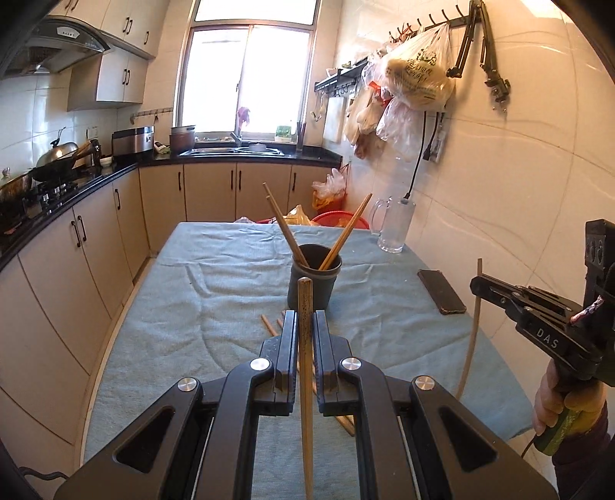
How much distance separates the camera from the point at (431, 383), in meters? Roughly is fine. In this image, the depth of the point at (431, 383) is roughly 0.06m.
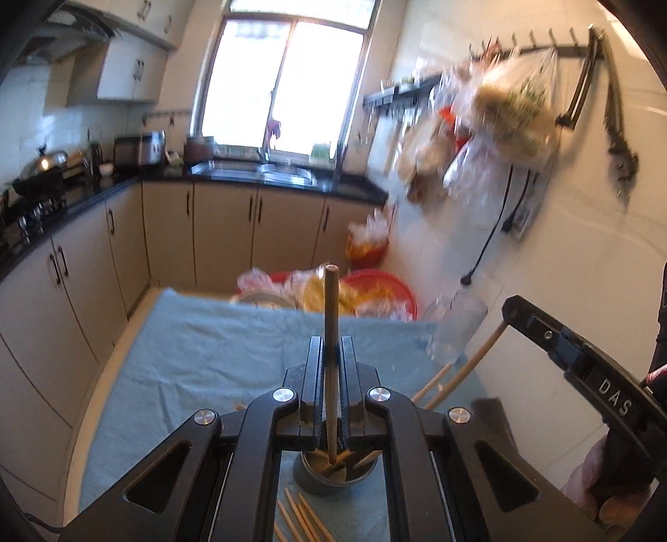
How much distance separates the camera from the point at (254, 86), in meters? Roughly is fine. In this image, the depth of the point at (254, 86) is roughly 1.44m.
